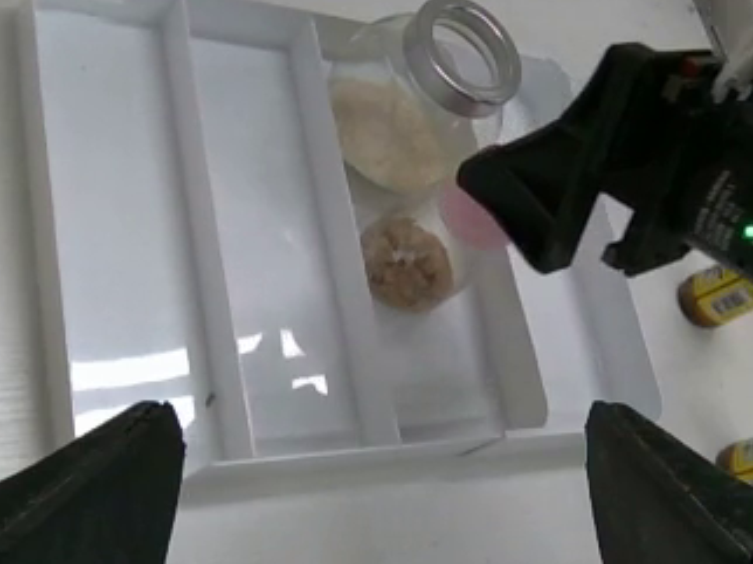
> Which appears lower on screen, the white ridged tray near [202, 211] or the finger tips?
The finger tips are lower in the shot.
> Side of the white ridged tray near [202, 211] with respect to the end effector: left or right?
Left, judging by the image.
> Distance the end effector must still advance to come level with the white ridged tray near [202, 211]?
Around 10 inches forward.
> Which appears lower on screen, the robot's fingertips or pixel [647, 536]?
In the image, pixel [647, 536] appears lower than the robot's fingertips.
